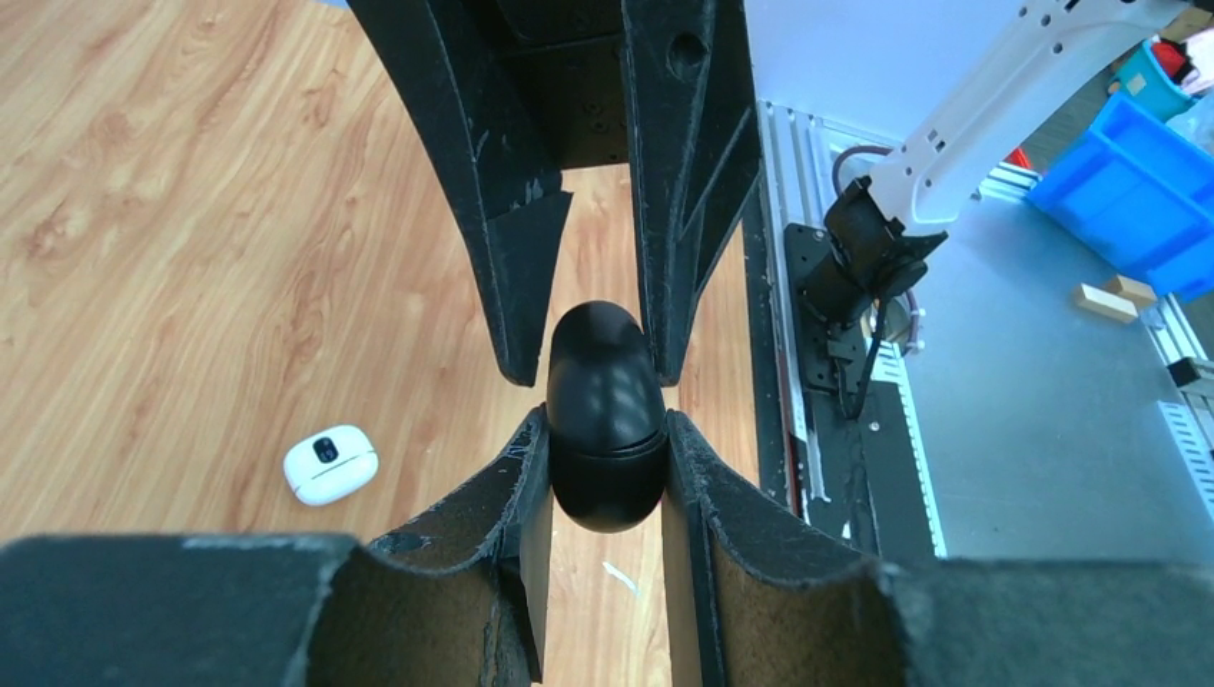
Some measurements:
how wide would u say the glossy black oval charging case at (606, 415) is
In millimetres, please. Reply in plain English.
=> The real-world width of the glossy black oval charging case at (606, 415) is close to 23 mm.
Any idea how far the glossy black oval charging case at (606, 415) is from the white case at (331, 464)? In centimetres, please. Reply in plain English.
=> The estimated distance from the white case at (331, 464) to the glossy black oval charging case at (606, 415) is 33.6 cm.
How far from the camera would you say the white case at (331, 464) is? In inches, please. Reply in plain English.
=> The depth of the white case at (331, 464) is 15.4 in.
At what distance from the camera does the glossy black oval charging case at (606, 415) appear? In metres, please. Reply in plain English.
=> The estimated depth of the glossy black oval charging case at (606, 415) from the camera is 0.115 m.
